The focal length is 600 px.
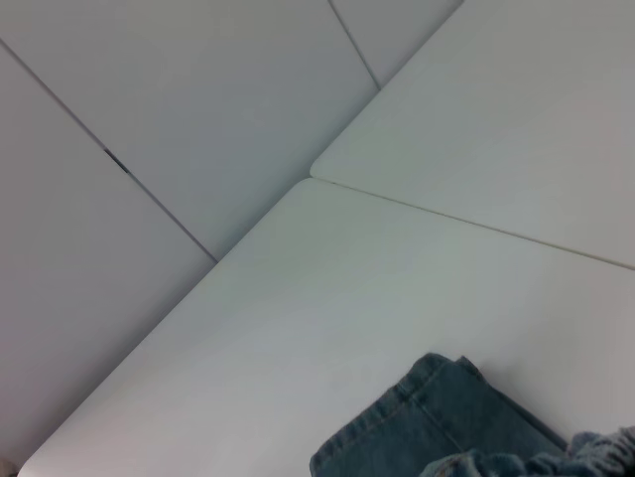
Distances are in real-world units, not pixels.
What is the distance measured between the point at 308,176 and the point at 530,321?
1.676 ft

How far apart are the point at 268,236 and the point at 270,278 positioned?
9.6cm

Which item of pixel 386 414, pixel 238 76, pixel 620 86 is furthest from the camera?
pixel 238 76

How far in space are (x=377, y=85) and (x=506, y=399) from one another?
638 millimetres

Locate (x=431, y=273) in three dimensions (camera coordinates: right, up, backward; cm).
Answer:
(11.3, -3.6, -63.3)

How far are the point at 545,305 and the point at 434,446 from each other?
15.8 centimetres

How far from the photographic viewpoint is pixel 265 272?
811mm

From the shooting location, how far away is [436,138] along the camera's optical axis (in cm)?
80.0

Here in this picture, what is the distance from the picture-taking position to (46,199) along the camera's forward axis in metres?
0.756

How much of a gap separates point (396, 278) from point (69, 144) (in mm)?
437

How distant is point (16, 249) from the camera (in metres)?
0.752

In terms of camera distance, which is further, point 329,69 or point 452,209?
point 329,69

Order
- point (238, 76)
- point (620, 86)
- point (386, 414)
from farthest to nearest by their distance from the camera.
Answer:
point (238, 76) > point (620, 86) > point (386, 414)

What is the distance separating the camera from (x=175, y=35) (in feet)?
2.570

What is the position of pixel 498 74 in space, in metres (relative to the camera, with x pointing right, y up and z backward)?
(0.236, 0.224, -0.818)

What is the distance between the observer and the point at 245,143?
88.7 centimetres

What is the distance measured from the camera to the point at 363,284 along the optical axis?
682 mm

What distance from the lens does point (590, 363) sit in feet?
1.541

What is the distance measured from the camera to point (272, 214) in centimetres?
90.7

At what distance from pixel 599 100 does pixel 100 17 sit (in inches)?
23.02

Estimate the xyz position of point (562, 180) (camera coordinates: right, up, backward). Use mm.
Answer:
(243, 61, -618)

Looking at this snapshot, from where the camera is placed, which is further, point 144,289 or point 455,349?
point 144,289

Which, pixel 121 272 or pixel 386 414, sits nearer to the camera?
pixel 386 414
